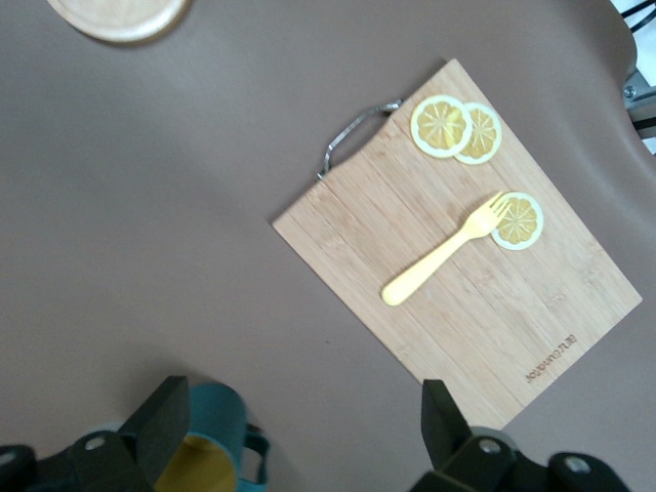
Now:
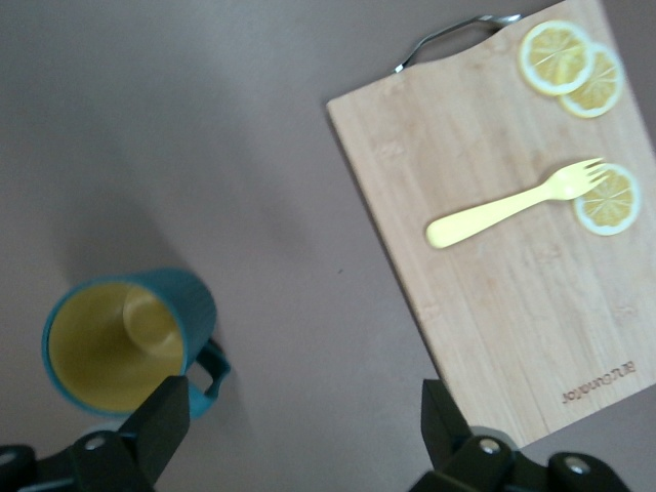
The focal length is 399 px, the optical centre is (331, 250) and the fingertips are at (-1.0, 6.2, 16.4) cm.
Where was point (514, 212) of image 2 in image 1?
[446, 258]
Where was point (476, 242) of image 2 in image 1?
[423, 289]
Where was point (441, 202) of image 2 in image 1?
[386, 269]
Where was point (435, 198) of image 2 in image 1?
[380, 268]
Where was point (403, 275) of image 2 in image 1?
[375, 333]
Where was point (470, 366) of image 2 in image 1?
[449, 380]
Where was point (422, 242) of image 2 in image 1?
[382, 304]
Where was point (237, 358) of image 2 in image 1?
[274, 432]
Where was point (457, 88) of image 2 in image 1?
[371, 177]
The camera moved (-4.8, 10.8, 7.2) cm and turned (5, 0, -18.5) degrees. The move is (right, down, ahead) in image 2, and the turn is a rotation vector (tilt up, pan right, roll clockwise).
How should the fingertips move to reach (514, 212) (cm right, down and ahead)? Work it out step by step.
Match in image 1: (446, 258)
Lens distortion: small
Corrected for the turn = (446, 258) rotated by (-5, 0, 18.5) degrees = (433, 329)
Shift in y = 329 − 212 = 117 px
Pixels from centre = 329 − 250 = 79 px
Depth = (focal length × move down − pixels from centre × move ahead) / shift = (399 × 10.8 − 79 × 7.2) / 117 = (4309.2 − 568.8) / 117 = 3740.4 / 117 = 32.0 cm
Right of the camera = (x − centre x) × depth / focal length = (514 − 331) × 32.0 / 399 = 14.7 cm
Down from the camera = (y − centre y) × depth / focal length = (212 − 250) × 32.0 / 399 = -3.0 cm
From the fingertips = (right, down, depth) − fingertips = (14.7, -3.0, 32.0) − (-1.0, 6.2, 16.4) = (15.7, -9.2, 15.6) cm
Is that point where the fingertips would close? no
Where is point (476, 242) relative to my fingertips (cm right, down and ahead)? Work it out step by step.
Match in image 1: (423, 289)
Lens distortion: small
Corrected for the turn = (423, 289) rotated by (-5, 0, 18.5) degrees = (401, 352)
Shift in y = 352 − 242 = 110 px
Pixels from centre = 352 − 250 = 102 px
Depth = (focal length × move down − pixels from centre × move ahead) / shift = (399 × 10.8 − 102 × 7.2) / 110 = (4309.2 − 734.4) / 110 = 3574.8 / 110 = 32.5 cm
Right of the camera = (x − centre x) × depth / focal length = (476 − 331) × 32.5 / 399 = 11.8 cm
Down from the camera = (y − centre y) × depth / focal length = (242 − 250) × 32.5 / 399 = -0.7 cm
From the fingertips = (right, down, depth) − fingertips = (11.8, -0.7, 32.5) − (-1.0, 6.2, 16.4) = (12.8, -6.9, 16.1) cm
Is that point where the fingertips would close? no
